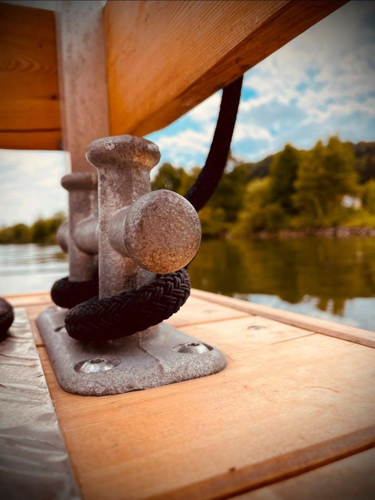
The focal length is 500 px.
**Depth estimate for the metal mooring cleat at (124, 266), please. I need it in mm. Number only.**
317

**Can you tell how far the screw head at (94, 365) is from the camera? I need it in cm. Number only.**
28.2

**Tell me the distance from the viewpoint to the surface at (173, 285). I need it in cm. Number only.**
29.9

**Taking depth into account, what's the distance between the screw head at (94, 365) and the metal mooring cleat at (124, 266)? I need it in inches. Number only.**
2.6

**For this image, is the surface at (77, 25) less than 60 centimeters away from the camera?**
yes

